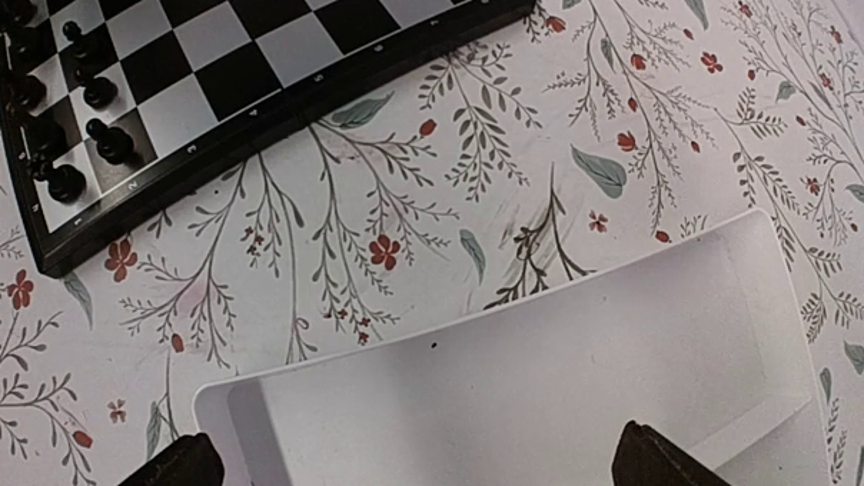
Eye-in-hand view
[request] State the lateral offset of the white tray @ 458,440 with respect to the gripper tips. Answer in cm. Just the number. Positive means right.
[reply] +2.0
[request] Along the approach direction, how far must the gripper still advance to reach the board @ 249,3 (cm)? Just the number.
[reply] 18.2
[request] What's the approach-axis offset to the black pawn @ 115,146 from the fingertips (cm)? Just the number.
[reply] 12.2
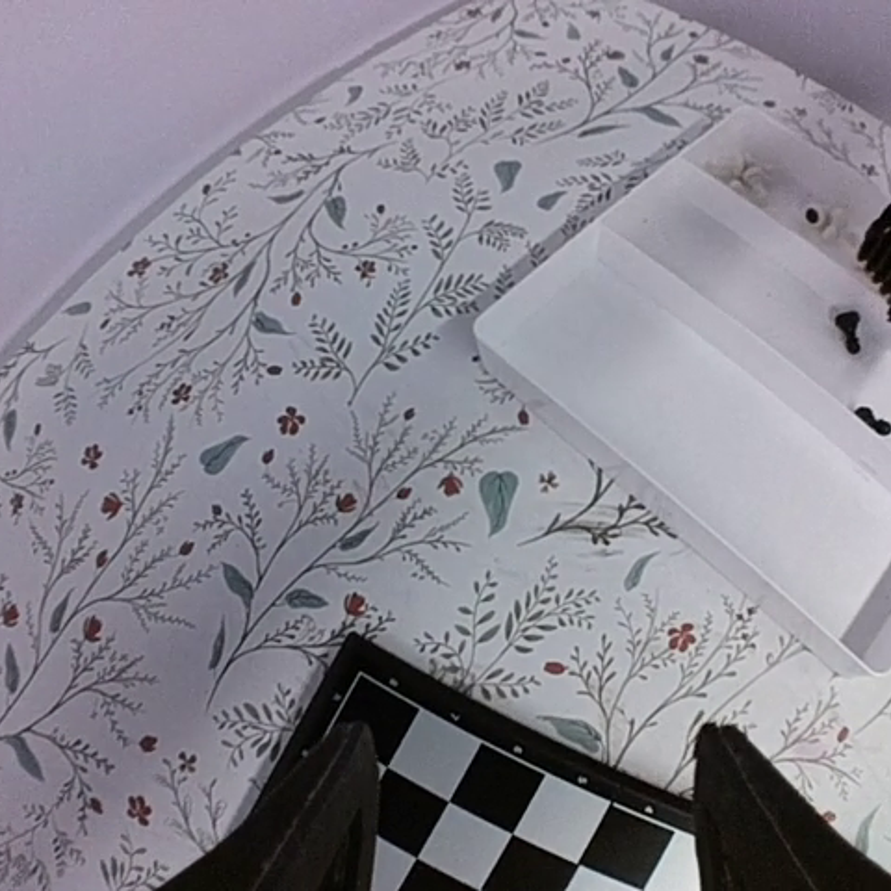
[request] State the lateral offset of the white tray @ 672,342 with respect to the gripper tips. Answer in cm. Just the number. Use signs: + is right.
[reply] +7.7
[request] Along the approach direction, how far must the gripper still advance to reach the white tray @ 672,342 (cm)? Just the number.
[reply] 27.4
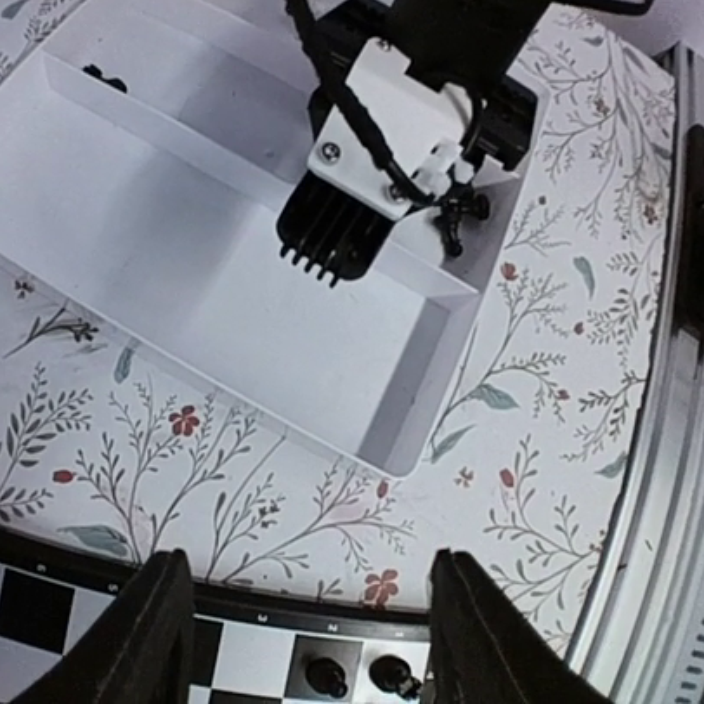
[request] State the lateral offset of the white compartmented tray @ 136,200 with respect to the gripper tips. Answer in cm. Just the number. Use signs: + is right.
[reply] -9.1
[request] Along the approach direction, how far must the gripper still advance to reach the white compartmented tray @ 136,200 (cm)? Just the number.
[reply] 21.9
